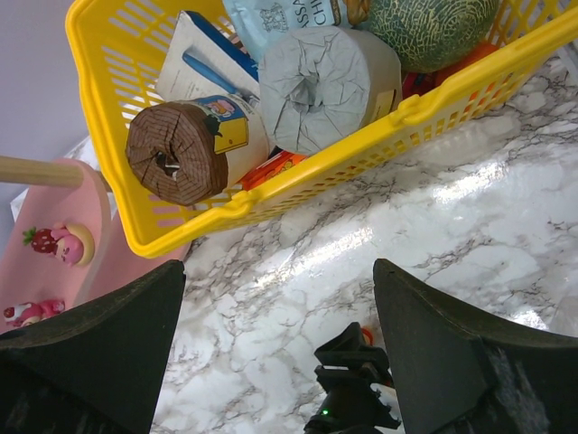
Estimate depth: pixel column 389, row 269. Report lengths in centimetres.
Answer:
Its depth is about 12.4 cm.
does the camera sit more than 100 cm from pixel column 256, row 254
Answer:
No
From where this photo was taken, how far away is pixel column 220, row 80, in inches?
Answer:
Its depth is about 16.8 in.
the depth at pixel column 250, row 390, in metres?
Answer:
Around 0.584 m.
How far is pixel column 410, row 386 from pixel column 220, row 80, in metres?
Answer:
I get 0.408 m.
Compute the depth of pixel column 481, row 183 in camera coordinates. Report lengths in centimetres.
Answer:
44.1 cm from the camera.
